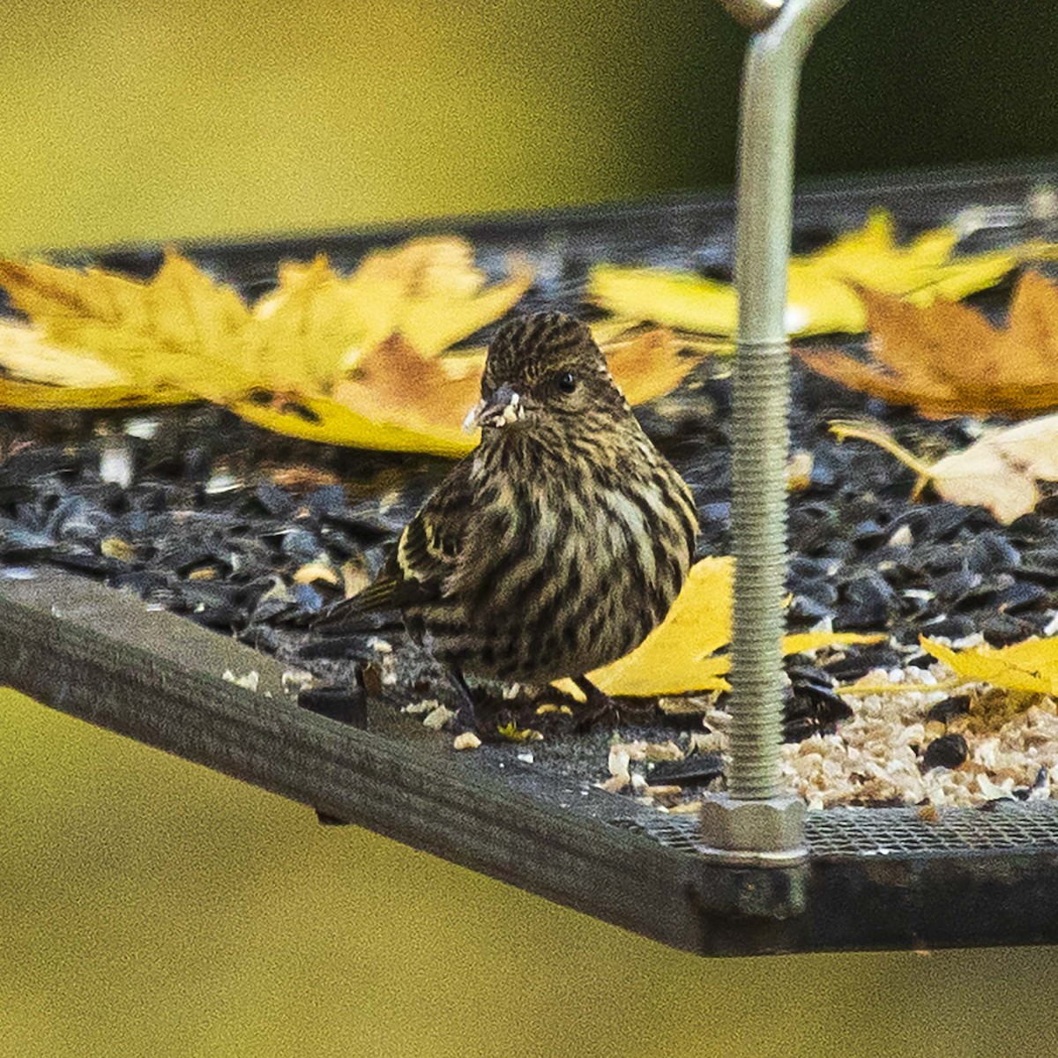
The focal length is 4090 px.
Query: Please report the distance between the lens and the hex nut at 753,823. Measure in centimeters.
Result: approximately 60.2 centimeters
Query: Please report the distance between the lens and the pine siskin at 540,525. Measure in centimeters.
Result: approximately 76.8 centimeters
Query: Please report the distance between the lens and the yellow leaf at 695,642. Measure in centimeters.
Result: approximately 74.8 centimeters
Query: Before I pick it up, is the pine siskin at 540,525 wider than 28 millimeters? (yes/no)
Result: yes
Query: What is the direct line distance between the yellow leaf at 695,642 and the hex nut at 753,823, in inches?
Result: approximately 5.9 inches
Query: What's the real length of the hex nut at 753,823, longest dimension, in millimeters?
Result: approximately 15 millimeters
